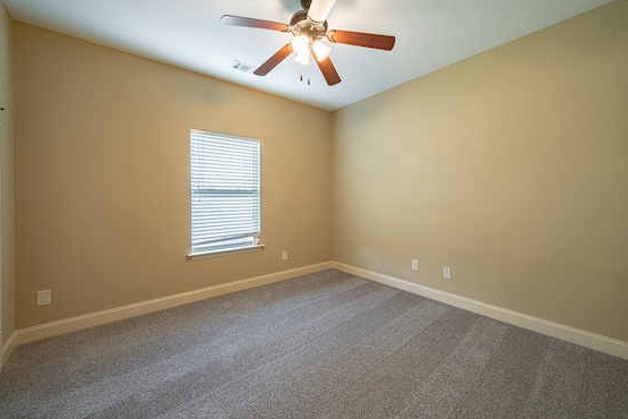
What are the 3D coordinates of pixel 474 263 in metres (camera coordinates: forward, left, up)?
(2.77, -1.68, -0.55)

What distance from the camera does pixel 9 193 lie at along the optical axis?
7.02ft

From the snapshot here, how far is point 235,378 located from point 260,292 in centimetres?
159

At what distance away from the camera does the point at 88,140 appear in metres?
2.51

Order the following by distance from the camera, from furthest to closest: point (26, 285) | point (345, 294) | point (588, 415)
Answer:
point (345, 294) > point (26, 285) > point (588, 415)

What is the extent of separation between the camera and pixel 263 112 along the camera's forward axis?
3632 mm

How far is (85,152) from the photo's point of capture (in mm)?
2496

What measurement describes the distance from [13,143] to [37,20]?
3.35 feet

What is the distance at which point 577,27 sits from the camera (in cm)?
205

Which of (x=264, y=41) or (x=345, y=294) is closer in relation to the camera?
(x=264, y=41)

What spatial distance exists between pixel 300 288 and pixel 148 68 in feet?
10.0

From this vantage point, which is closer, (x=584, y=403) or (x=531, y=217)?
(x=584, y=403)

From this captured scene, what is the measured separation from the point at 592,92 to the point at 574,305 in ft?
5.63

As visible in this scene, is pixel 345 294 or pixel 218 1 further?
pixel 345 294

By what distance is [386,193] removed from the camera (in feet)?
11.8

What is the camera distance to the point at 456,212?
2886 mm

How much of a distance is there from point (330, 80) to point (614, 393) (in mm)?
2938

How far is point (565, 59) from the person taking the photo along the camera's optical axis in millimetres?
2122

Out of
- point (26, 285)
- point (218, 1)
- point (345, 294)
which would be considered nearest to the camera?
point (218, 1)

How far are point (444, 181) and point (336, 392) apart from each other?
233 centimetres

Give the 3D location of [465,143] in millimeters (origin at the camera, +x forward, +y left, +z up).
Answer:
(2773, -1615, 711)

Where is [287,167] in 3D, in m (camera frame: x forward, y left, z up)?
(3.93, 0.37, 0.64)

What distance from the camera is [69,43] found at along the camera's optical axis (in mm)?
2380
